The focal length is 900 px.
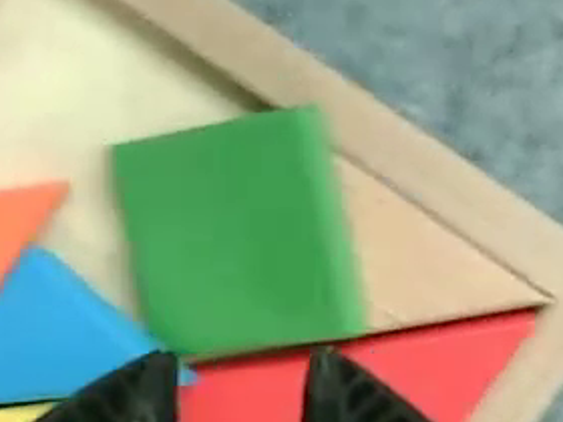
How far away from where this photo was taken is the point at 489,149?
15.4 centimetres

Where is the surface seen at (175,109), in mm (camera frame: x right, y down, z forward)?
(-18, -17, 150)

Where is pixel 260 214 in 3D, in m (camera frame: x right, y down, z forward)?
(-0.003, 0.000, 0.139)

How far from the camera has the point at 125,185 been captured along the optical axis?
0.144 m

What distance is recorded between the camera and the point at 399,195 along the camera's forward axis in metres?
0.146

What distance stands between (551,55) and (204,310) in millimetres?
71

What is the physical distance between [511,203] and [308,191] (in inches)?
1.33

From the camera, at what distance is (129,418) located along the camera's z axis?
0.357 feet

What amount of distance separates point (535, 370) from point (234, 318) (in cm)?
5.0

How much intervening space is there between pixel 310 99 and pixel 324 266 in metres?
0.027

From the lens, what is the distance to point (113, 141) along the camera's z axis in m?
0.150

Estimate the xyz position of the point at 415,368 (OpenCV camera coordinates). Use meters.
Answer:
(0.022, 0.026, 0.148)

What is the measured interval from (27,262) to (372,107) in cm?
6.1

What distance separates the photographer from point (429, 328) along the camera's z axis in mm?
149

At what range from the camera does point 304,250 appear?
5.46 inches

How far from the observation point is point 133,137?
150 millimetres

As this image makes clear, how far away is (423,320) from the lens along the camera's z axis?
14.8 cm

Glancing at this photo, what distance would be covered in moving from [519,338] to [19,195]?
84 millimetres
